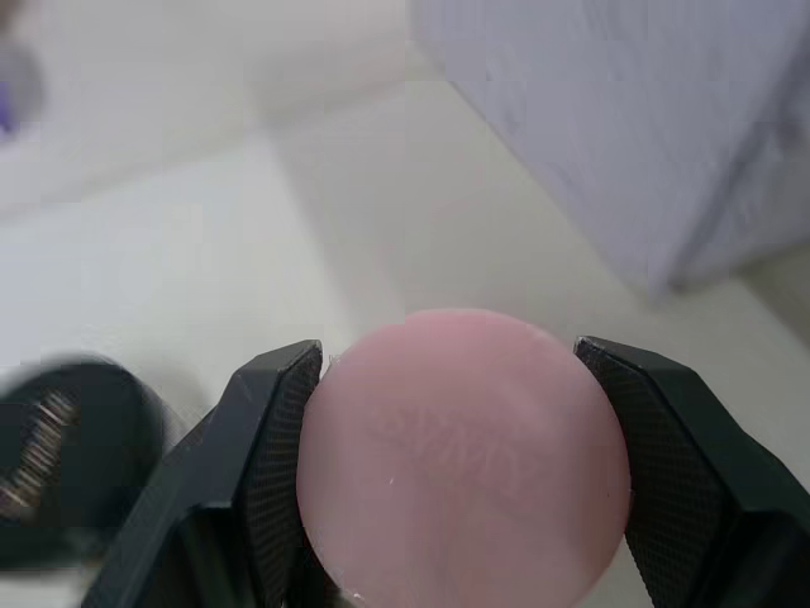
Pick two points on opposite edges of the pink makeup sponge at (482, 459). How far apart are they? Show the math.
Real size: about 5.0 cm
Endpoints: (300, 459), (627, 459)
Size in the image = 627 - 300 = 327 px
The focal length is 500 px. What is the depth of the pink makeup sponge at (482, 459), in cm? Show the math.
Depth = focal length * real size / size in the image = 500 * 5.0 / 327 = 7.6 cm
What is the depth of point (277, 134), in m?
0.221
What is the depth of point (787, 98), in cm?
9.6
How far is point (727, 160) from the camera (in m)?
0.108
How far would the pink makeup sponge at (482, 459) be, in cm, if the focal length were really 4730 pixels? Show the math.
Depth = focal length * real size / size in the image = 4730 * 5.0 / 327 = 72.3 cm
